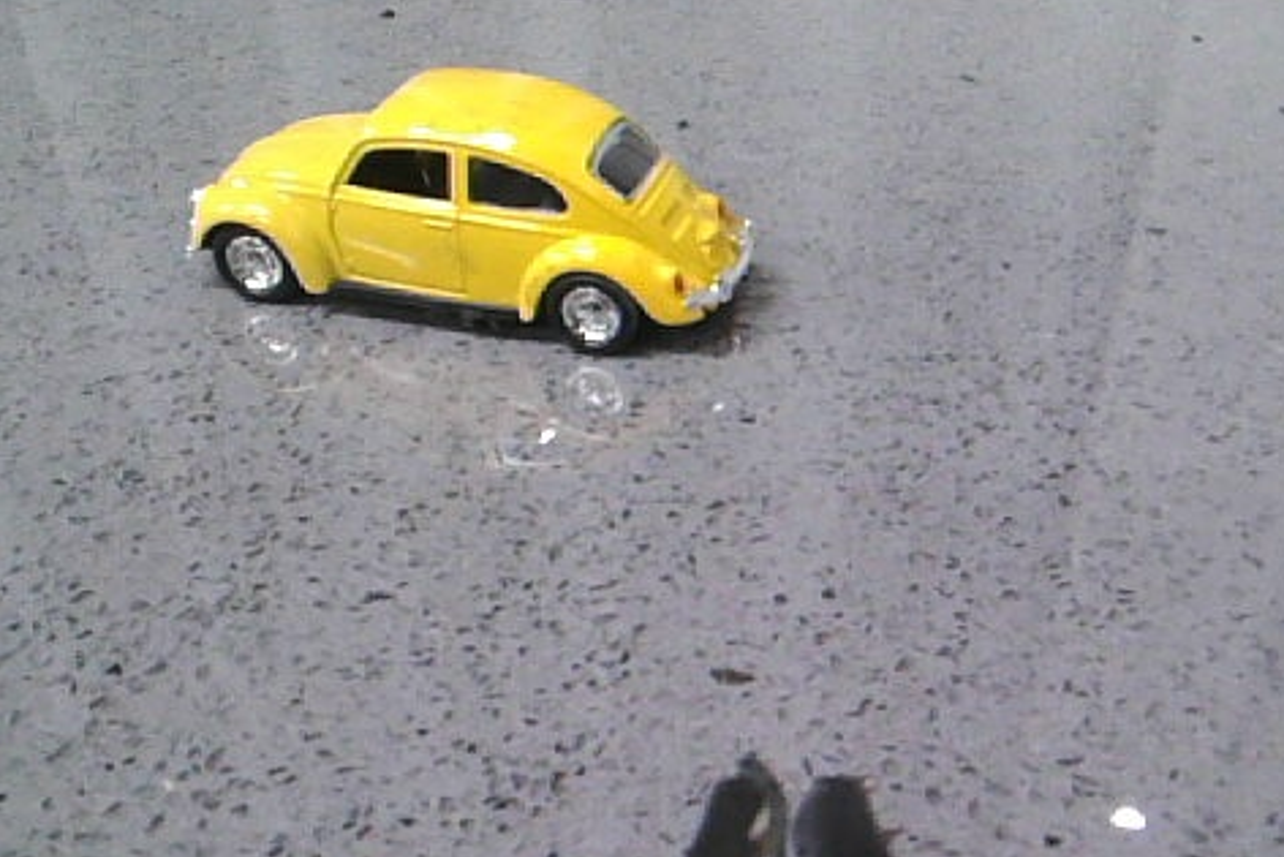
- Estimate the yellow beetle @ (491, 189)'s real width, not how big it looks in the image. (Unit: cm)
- 4.7 cm
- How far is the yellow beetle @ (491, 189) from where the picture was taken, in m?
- 0.248 m
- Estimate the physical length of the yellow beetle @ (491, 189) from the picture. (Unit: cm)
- 10.2 cm
